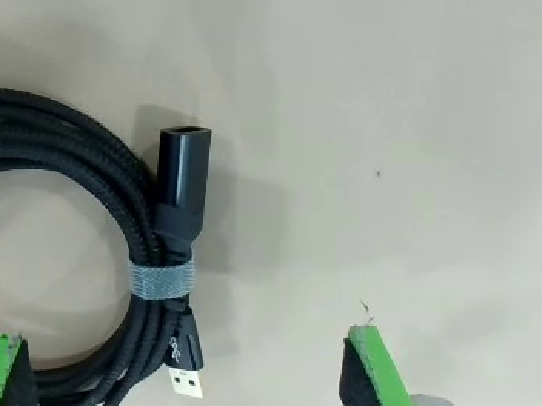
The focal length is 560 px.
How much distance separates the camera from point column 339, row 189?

~180 millimetres

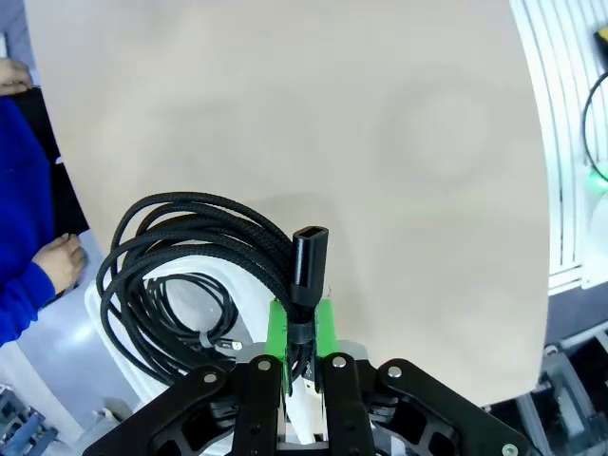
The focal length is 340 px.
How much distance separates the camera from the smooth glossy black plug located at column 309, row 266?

~131 millimetres

